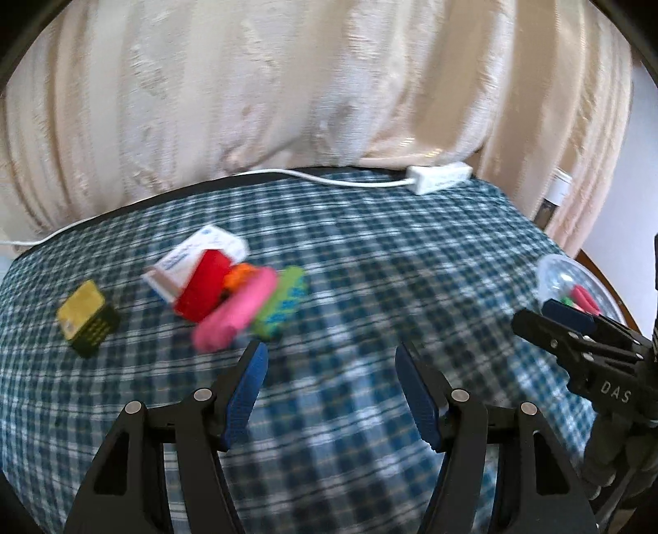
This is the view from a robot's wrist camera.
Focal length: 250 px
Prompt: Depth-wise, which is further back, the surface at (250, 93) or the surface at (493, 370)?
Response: surface at (250, 93)

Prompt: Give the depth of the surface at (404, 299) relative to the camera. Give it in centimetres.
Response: 23.5

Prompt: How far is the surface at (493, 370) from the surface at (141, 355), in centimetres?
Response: 31.2

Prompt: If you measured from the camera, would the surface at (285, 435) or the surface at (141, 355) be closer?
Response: surface at (285, 435)

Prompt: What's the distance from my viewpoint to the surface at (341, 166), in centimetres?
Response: 41.4

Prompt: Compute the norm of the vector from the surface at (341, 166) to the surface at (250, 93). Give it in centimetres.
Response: 20.2

